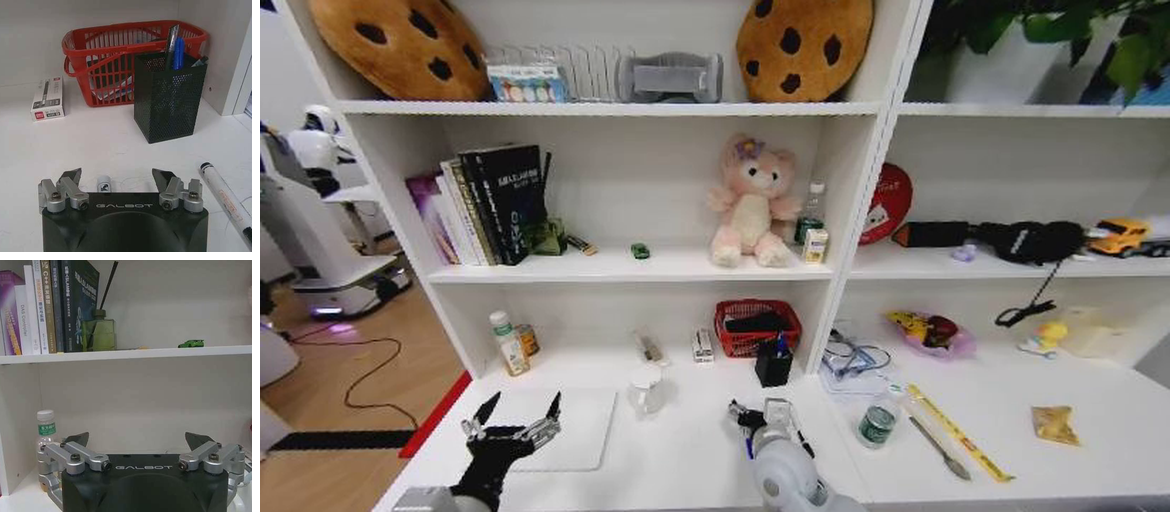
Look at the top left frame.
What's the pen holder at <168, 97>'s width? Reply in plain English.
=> The width across the pen holder at <168, 97> works out to 9.6 centimeters.
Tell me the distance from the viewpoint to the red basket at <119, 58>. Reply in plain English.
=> The red basket at <119, 58> sits 32.4 centimeters from the camera.
